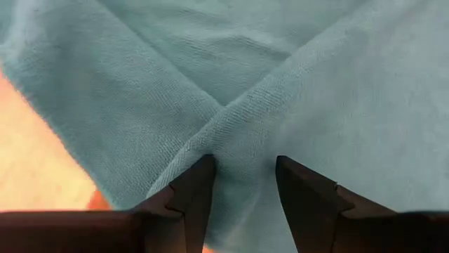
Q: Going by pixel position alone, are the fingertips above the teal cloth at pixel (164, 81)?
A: No.
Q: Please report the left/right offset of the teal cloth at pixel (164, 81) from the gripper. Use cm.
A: Left: 4 centimetres.
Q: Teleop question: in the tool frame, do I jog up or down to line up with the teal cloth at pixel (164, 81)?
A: Up.
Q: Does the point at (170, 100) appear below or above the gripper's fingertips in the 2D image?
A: Above.
